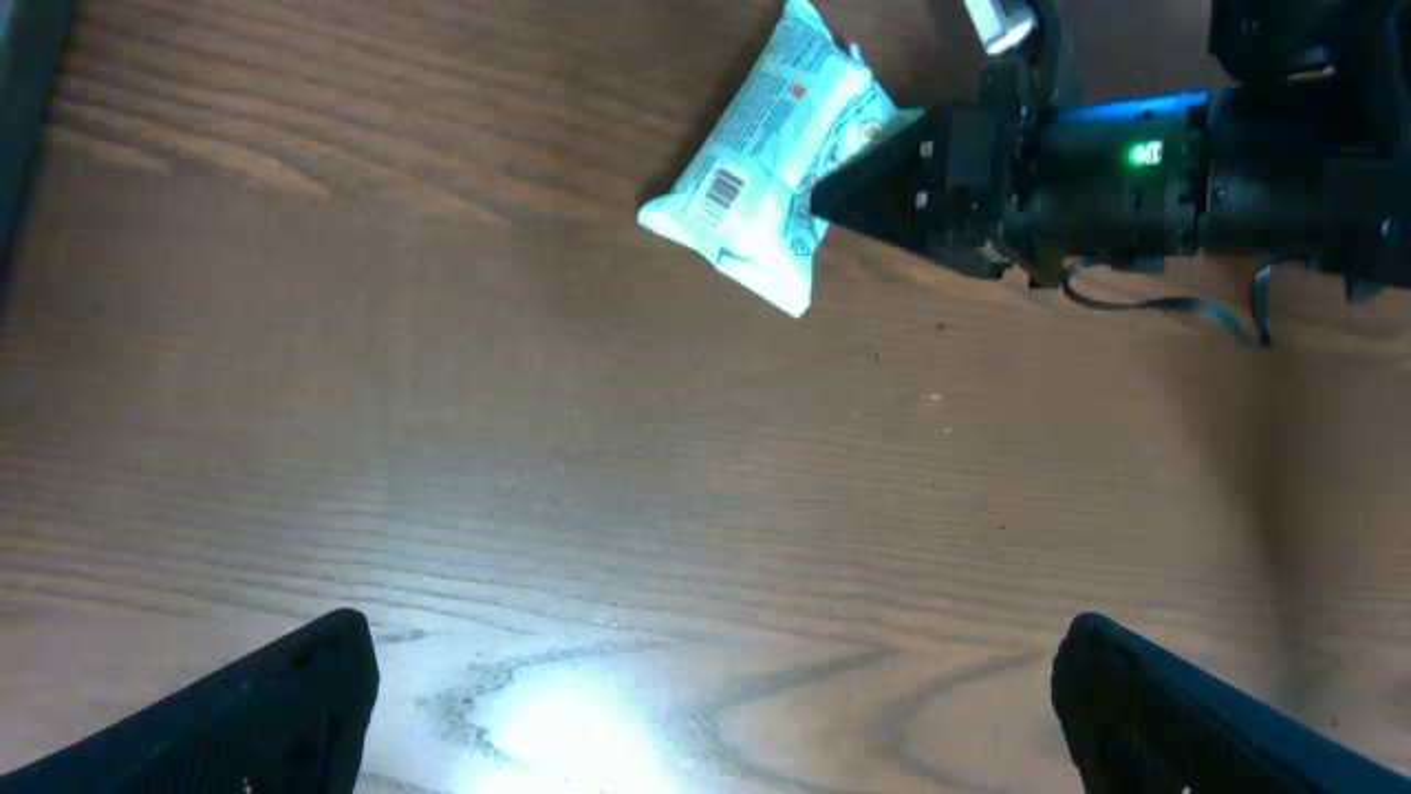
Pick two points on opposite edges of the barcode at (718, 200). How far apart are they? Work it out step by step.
True span ≈ 2.5 cm
Edge pixels: (707, 223), (733, 172)
Span in the image = sqrt((733 - 707)^2 + (223 - 172)^2) = 57 px
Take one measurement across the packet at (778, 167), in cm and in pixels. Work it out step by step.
True span ≈ 11.7 cm
Edge pixels: (718, 268), (851, 47)
Span in the image = sqrt((851 - 718)^2 + (268 - 47)^2) = 258 px
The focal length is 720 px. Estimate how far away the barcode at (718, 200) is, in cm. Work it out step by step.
Distance from the camera = focal length * true span / span in the image = 720 * 2.5 / 57 = 31.6 cm
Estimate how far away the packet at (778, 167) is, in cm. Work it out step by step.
Distance from the camera = focal length * true span / span in the image = 720 * 11.7 / 258 = 32.7 cm
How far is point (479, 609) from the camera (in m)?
0.32
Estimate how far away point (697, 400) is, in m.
0.34
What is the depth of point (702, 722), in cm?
33.6
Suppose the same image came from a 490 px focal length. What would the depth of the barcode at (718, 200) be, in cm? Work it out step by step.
Distance from the camera = focal length * true span / span in the image = 490 * 2.5 / 57 = 21.5 cm
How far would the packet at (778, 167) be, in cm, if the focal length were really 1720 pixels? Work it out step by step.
Distance from the camera = focal length * true span / span in the image = 1720 * 11.7 / 258 = 78.0 cm
